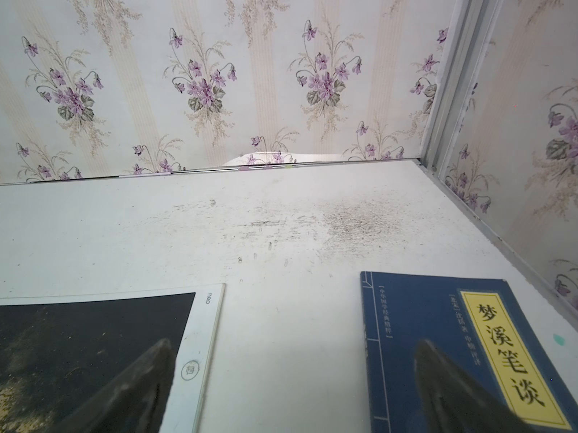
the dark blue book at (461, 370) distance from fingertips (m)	0.057
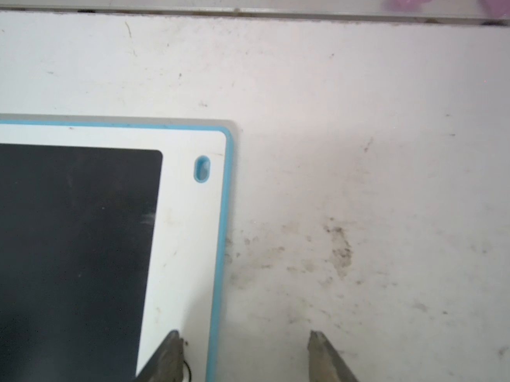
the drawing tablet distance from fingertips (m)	0.089
